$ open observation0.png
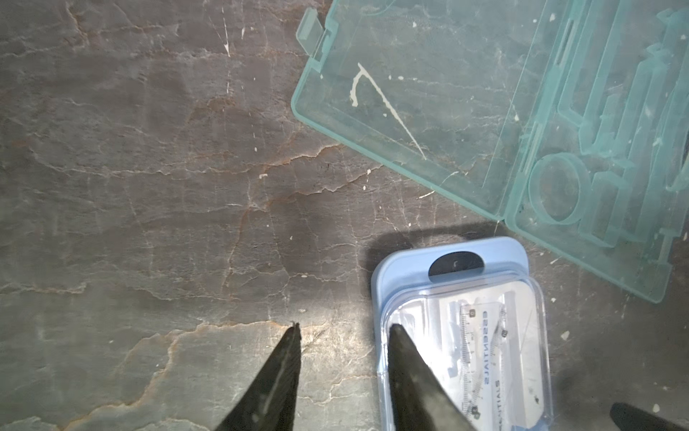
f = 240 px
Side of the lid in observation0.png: right.
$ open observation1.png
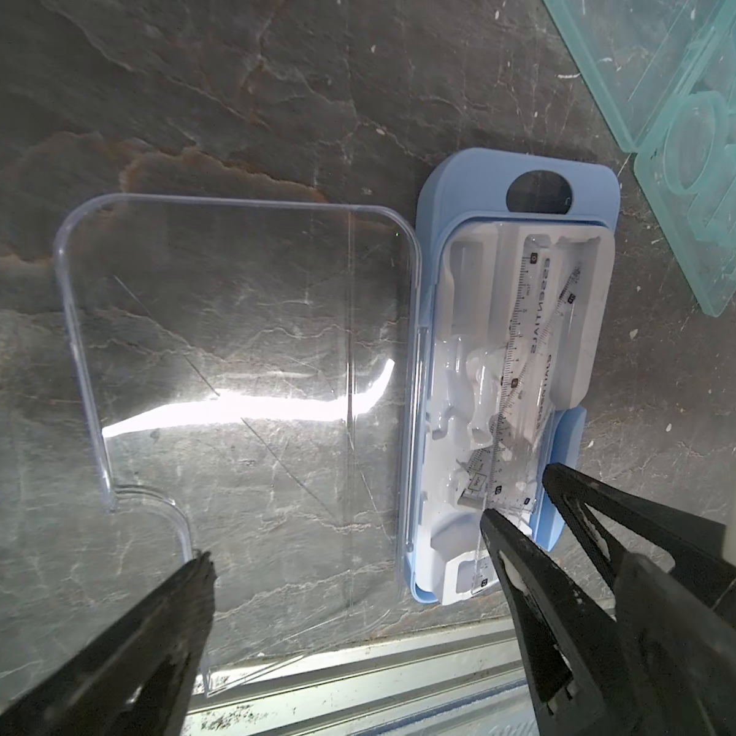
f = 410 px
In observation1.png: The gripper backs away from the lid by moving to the right.
